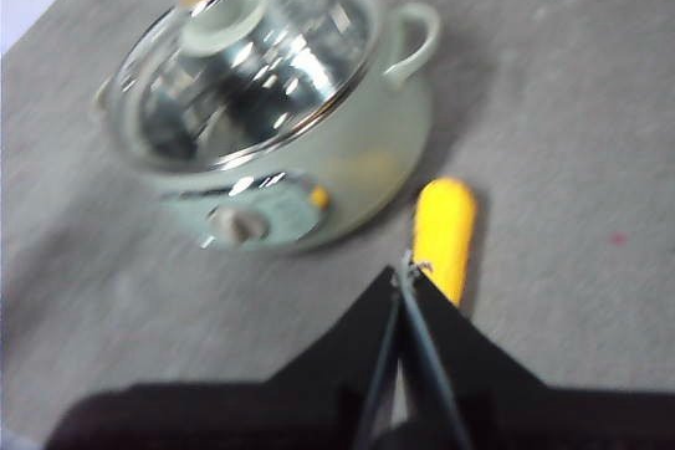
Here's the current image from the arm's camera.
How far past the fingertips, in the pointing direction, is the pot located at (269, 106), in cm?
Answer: To be level with the pot located at (269, 106), the gripper must still advance 41.4 cm.
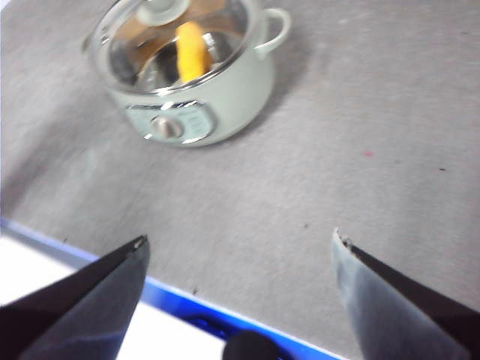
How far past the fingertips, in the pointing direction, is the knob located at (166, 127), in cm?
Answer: To be level with the knob located at (166, 127), the gripper must still advance 31.9 cm.
